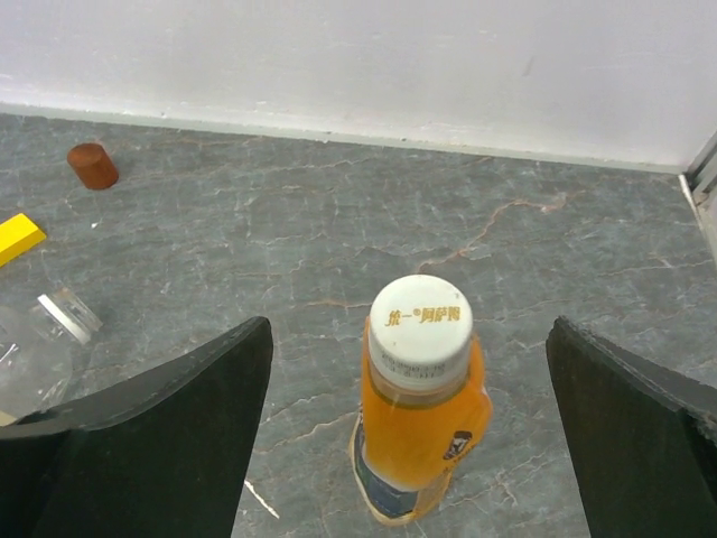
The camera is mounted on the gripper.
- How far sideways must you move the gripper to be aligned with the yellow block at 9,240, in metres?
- Something like 0.31m to the left.
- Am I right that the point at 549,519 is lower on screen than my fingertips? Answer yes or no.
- Yes.
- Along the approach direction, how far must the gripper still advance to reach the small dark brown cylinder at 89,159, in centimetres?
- Something like 25cm.
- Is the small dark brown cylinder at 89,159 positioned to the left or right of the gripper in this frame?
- Left, no doubt.
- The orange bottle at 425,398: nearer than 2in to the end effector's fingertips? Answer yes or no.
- yes
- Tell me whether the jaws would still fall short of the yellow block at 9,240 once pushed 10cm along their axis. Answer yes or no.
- yes
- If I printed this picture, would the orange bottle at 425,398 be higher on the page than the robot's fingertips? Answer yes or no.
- No.
